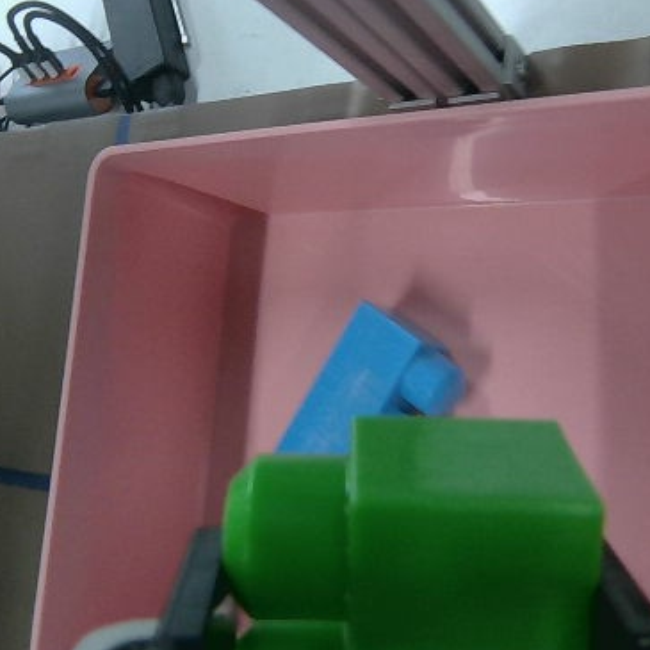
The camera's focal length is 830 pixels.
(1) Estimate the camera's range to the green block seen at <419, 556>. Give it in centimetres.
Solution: Estimated at 11.4 centimetres.
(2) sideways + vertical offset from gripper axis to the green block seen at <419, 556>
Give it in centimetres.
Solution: 0.0 centimetres to the right and 2.3 centimetres up, roughly.
